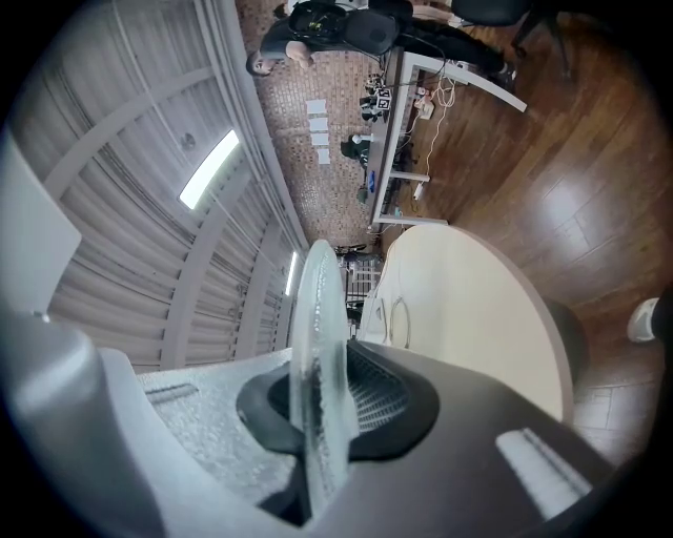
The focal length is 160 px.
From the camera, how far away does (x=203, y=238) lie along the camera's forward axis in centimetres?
162.3

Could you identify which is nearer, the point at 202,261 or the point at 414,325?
the point at 414,325

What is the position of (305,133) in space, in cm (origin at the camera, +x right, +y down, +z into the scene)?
(-58.0, -211.0, 207.9)

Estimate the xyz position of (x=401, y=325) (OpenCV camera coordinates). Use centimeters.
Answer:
(17.0, 17.2, 42.1)

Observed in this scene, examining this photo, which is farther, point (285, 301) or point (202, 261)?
point (285, 301)

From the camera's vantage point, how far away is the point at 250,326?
8.541 ft

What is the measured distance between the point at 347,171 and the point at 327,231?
1.965 metres

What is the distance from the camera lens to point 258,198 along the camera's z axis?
2999 millimetres

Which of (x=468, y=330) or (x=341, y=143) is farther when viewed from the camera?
(x=341, y=143)

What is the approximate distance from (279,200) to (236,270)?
5.863 ft

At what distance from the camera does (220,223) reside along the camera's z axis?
173.9cm

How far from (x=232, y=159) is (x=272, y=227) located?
170.5 centimetres

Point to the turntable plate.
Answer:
(315, 314)

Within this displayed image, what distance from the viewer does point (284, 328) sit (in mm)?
4289

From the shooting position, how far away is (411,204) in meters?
2.045

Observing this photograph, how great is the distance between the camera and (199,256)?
1.515 m

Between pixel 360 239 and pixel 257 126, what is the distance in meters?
3.636

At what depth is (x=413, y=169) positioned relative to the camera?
6.159ft
